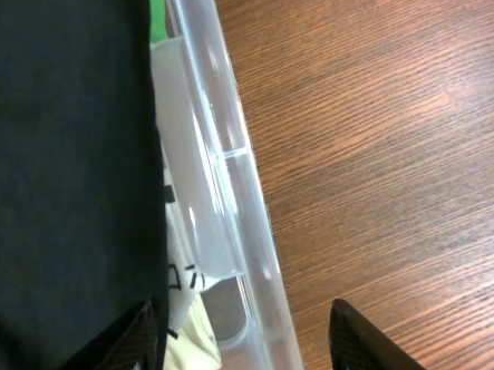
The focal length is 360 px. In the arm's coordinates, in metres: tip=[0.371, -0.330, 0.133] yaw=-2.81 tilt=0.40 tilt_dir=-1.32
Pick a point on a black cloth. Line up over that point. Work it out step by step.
Black cloth: pixel (28, 237)
Going straight down, the gripper lands at: (237, 230)
Error right in the picture ≈ -0.126 m
Error up in the picture ≈ -0.004 m
Picture right, in the arm's axes = (cos(yaw), sin(yaw)) = (cos(-2.81), sin(-2.81)) = (-0.946, -0.326)
Picture up, in the arm's axes = (-sin(yaw), cos(yaw)) = (0.326, -0.946)
Move = error right · picture right + error up · picture up = -0.126 · (-0.946, -0.326) + (-0.004) · (0.326, -0.946) = (0.118, 0.045) m
New position = tip + move = (0.371, -0.330) + (0.118, 0.045) = (0.489, -0.285) m
Distance to move = √(0.118² + 0.045²) = 0.126 m
Lined up before moving (within 0.02 m)? 0.126 ≥ 0.02, so no
